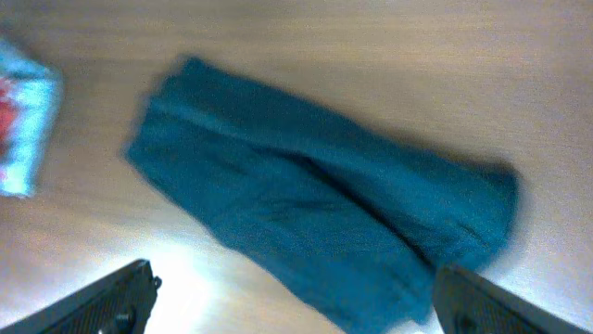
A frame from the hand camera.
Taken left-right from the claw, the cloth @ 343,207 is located 5.9 cm right.
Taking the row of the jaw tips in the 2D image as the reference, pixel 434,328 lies below it.
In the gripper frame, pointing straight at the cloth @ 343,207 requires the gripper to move down.
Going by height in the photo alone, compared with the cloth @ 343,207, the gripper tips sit lower.
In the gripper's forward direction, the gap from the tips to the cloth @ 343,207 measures 24.3 cm.
